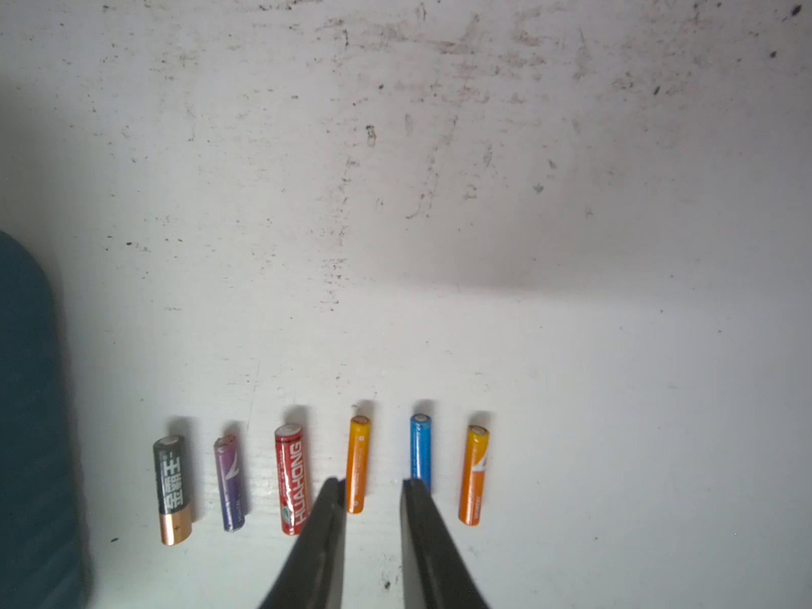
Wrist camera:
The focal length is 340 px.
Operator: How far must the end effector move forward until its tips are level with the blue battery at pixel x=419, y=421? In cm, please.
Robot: 5.7cm.
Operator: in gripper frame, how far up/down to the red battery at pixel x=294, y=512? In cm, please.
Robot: 6.9cm down.
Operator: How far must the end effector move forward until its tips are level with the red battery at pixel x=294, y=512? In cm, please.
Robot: 4.1cm.
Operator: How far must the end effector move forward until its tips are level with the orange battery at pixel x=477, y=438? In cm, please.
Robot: 5.4cm.
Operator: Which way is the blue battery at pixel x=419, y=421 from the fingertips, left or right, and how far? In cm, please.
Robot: 2.5cm right.
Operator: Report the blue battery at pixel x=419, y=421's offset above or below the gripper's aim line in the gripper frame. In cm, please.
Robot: 3.0cm down.
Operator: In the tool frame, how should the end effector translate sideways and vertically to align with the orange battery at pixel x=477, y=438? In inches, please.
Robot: 2.0in right; 1.4in down.
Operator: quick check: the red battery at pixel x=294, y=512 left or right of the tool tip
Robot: Left.
